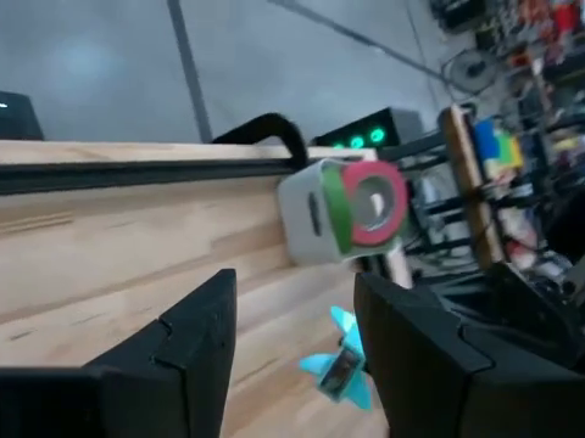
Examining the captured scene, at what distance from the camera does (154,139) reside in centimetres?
150.3

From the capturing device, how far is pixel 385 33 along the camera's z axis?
4128 millimetres

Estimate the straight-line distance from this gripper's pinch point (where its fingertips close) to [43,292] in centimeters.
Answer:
27.9

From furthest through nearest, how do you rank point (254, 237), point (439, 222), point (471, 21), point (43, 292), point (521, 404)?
point (471, 21)
point (439, 222)
point (254, 237)
point (43, 292)
point (521, 404)

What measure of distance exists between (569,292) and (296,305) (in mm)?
398

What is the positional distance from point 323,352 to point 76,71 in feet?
4.22

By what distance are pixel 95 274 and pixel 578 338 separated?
338mm

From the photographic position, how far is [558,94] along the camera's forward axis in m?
4.59

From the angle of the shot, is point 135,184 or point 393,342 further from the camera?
point 135,184

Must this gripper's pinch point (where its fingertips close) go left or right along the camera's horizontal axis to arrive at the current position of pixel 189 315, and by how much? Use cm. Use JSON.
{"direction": "left", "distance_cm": 2.0}

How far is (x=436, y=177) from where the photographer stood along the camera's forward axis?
9.608 ft

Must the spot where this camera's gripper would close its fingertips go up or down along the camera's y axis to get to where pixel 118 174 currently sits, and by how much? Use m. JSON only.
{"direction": "up", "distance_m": 0.063}

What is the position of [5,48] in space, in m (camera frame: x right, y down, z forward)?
(-0.879, -0.525, 1.131)

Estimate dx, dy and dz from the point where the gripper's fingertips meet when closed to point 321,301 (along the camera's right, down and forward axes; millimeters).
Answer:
(41, 105, 497)

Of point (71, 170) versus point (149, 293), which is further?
point (149, 293)

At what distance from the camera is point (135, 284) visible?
1.205 ft

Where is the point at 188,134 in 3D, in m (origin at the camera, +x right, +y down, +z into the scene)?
(-0.449, -0.362, 1.662)

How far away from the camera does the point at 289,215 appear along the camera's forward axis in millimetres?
558

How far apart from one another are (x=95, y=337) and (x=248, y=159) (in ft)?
0.95

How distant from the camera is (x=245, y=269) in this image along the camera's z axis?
492 mm

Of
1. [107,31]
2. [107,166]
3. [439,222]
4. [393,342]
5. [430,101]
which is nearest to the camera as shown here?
[393,342]

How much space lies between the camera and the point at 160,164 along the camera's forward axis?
405mm

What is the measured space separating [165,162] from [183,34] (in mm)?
1636

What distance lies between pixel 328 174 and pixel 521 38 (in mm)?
5453

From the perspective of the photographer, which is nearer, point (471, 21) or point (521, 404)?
point (521, 404)

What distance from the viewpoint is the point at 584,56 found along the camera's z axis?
4.48 meters

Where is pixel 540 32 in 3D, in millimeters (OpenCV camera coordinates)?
(2800, -2124, 4725)
